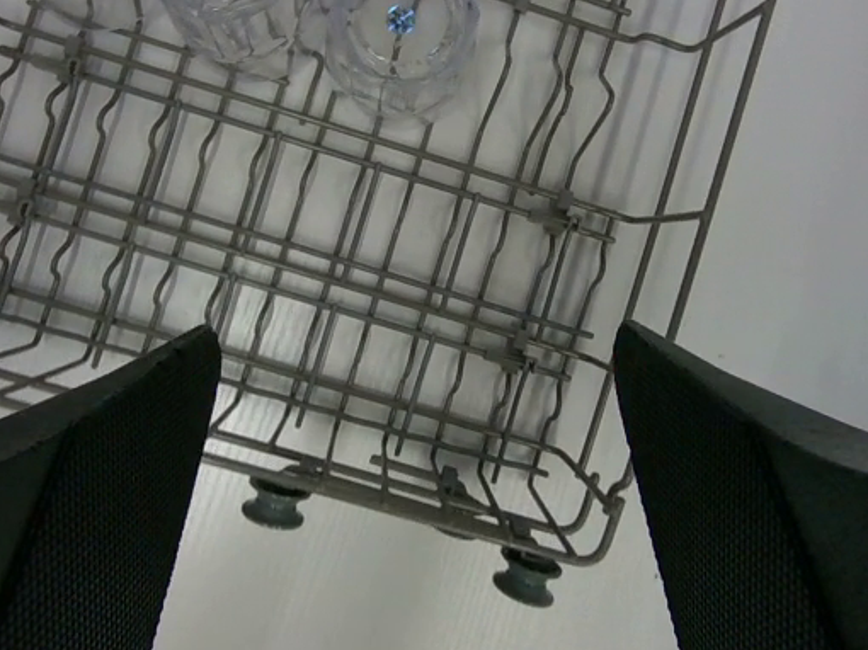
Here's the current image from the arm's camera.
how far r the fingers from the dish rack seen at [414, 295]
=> 235 mm
